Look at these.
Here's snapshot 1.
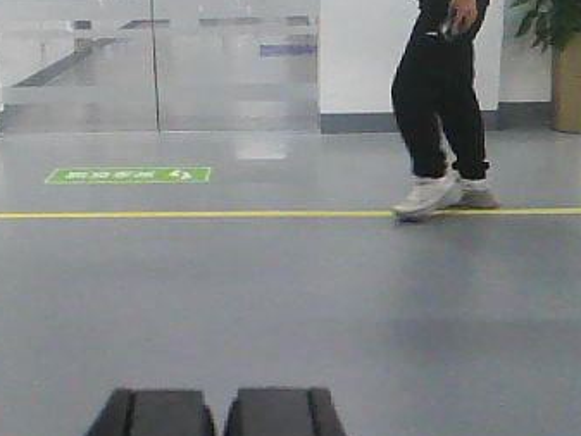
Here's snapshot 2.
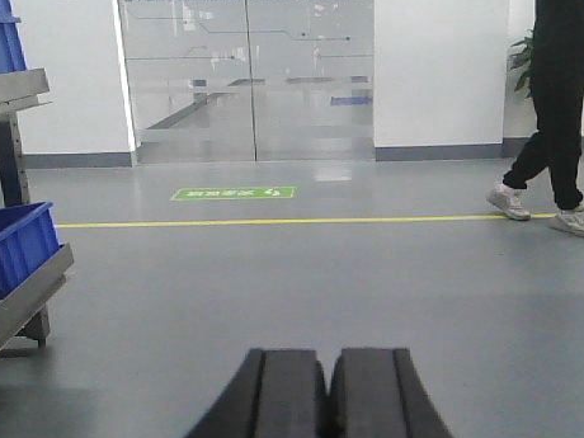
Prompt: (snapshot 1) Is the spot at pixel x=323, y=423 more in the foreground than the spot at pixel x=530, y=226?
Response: yes

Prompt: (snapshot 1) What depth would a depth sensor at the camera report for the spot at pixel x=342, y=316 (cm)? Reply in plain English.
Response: Relative to the camera, the spot at pixel x=342, y=316 sits at a depth of 237 cm.

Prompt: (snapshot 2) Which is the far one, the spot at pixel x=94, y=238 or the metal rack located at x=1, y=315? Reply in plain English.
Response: Between the spot at pixel x=94, y=238 and the metal rack located at x=1, y=315, the greater distance from the camera belongs to the spot at pixel x=94, y=238.

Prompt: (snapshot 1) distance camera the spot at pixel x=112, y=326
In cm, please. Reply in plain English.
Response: From the lens, the spot at pixel x=112, y=326 is about 229 cm away.

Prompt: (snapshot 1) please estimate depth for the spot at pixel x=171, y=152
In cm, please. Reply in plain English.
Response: The distance from the camera to the spot at pixel x=171, y=152 comes out to 418 cm.

